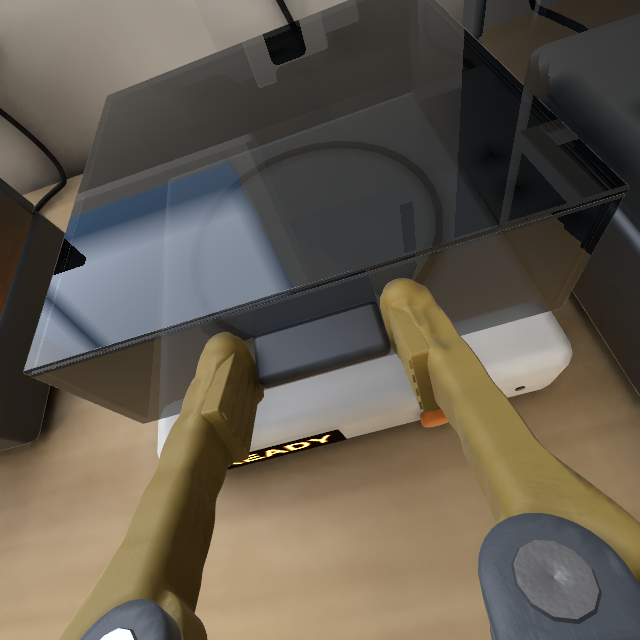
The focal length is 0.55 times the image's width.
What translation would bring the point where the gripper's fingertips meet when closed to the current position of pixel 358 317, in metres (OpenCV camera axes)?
(0.014, -0.009, -0.002)

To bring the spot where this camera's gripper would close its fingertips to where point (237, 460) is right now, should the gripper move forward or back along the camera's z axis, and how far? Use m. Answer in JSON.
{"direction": "back", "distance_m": 0.025}

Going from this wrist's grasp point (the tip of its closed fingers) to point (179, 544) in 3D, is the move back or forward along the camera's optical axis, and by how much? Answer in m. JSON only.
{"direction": "back", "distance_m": 0.059}

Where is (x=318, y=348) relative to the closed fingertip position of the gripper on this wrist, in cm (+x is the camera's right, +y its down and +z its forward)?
(0.0, 0.2, -0.4)

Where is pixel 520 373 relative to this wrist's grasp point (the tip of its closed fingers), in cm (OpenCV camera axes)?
(9.5, 1.7, 3.7)

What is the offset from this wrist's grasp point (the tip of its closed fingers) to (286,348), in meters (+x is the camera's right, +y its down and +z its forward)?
(-0.012, 0.002, -0.001)

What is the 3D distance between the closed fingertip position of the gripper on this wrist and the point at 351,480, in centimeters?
11.9

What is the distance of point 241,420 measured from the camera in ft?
0.371

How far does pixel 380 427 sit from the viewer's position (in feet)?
0.673

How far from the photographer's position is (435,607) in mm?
180

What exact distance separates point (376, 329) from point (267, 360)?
41 mm

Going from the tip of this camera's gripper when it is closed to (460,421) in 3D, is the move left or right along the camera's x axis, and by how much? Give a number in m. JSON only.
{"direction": "right", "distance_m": 0.030}

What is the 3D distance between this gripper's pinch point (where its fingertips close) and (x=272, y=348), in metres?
0.017

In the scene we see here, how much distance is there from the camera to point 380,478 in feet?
0.697

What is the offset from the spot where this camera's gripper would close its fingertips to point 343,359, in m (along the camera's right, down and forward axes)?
(0.009, 0.005, -0.008)

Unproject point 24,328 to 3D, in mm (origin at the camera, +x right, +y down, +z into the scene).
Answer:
(-229, 7, 284)

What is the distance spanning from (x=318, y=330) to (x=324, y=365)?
0.046 feet

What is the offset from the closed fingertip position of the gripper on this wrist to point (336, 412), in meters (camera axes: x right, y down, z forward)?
(0.009, 0.038, 0.046)

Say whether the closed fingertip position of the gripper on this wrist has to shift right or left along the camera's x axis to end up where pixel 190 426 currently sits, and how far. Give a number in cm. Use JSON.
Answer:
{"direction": "left", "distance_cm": 3.5}

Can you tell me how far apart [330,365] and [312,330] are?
0.015 m
